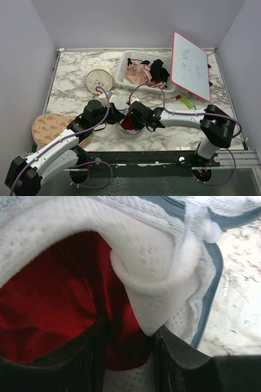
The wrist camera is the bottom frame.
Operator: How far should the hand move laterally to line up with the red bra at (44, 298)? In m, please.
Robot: That's 0.056 m left.
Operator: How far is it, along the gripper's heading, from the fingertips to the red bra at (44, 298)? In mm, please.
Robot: 6 mm along the approach axis.
